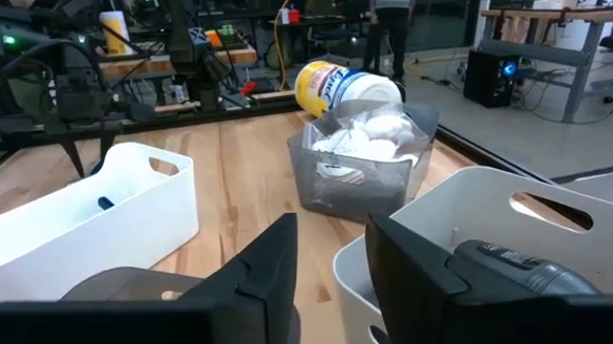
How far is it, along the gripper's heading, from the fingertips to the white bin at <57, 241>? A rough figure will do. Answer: About 118 mm.
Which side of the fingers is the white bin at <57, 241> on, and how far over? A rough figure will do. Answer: Left by 193 mm.
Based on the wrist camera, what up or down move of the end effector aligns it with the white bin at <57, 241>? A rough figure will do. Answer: Down by 79 mm.
